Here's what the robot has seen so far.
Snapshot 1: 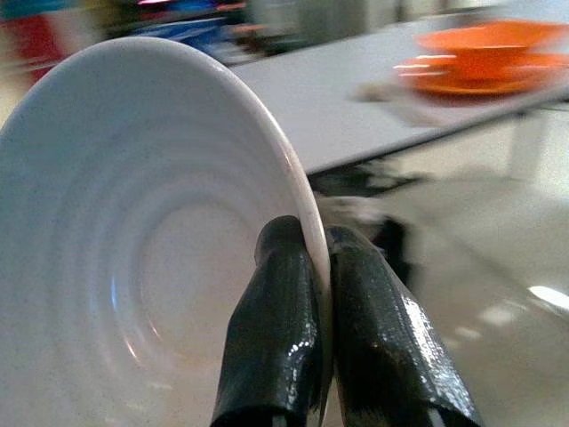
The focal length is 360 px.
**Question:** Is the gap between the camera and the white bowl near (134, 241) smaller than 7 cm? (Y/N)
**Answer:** N

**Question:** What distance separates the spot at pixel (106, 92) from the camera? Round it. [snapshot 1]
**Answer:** 12 cm

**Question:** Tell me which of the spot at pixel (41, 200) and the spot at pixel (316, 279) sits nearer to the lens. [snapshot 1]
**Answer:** the spot at pixel (316, 279)

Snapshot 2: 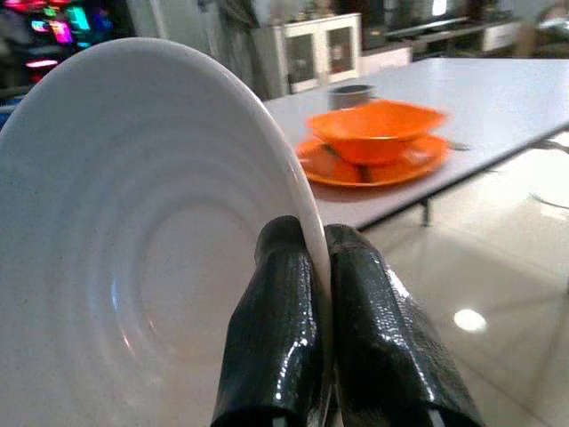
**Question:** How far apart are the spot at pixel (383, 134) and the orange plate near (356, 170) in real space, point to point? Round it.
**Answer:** 11 cm

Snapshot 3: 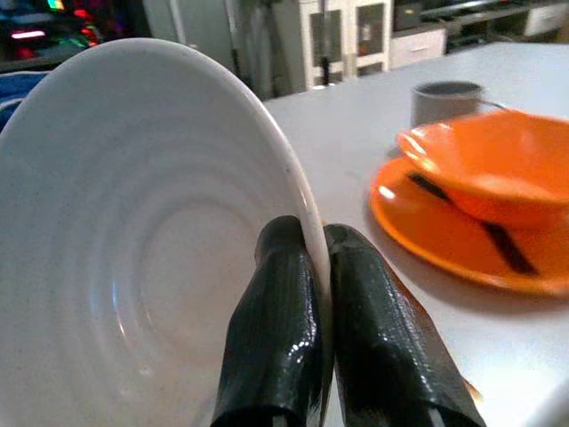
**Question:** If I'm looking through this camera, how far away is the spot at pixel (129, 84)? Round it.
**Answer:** 11 cm

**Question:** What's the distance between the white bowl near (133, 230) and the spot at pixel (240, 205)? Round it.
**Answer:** 5 cm

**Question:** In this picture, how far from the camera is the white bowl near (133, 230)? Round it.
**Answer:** 15 cm

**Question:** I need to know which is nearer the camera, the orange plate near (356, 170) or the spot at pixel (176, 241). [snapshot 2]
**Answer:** the spot at pixel (176, 241)

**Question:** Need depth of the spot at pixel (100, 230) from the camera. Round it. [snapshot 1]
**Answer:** 15 cm

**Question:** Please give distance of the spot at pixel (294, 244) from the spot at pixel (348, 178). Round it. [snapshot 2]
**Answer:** 39 cm

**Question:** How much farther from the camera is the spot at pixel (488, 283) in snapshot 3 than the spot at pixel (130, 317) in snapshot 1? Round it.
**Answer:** 10 cm

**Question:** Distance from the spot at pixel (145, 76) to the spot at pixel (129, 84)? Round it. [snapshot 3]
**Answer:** 1 cm

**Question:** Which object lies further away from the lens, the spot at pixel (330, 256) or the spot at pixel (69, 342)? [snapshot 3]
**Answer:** the spot at pixel (69, 342)

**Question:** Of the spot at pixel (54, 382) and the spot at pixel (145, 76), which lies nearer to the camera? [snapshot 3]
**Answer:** the spot at pixel (145, 76)

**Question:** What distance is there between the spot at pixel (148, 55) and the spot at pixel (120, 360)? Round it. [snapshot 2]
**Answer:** 11 cm

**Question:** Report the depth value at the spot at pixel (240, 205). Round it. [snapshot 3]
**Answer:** 13 cm

